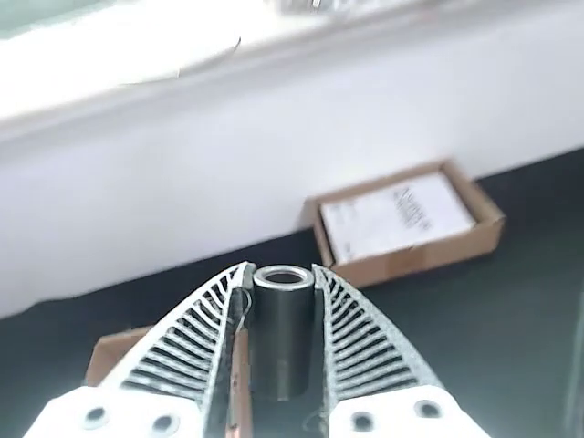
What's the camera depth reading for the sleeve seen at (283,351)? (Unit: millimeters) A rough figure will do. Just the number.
122
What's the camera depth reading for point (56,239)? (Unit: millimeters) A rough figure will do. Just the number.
491
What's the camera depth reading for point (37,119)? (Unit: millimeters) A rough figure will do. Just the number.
387
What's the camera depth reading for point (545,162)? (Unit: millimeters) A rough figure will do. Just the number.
510
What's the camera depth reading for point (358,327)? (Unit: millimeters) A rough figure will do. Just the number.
101
